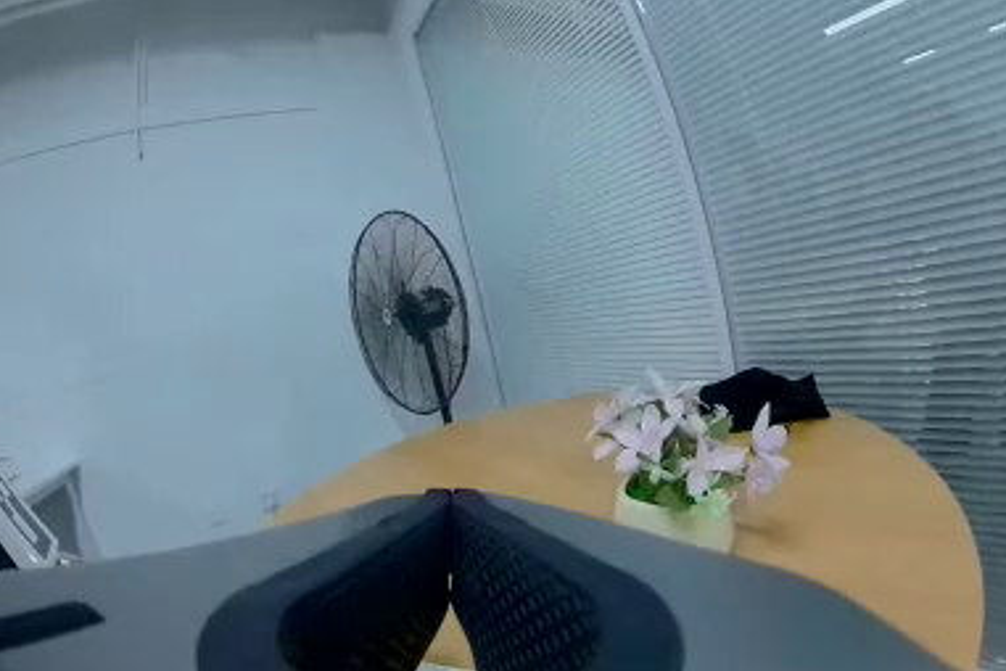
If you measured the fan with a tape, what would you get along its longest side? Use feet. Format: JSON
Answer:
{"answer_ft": 2.7}
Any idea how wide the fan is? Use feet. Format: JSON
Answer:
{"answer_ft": 1.5}
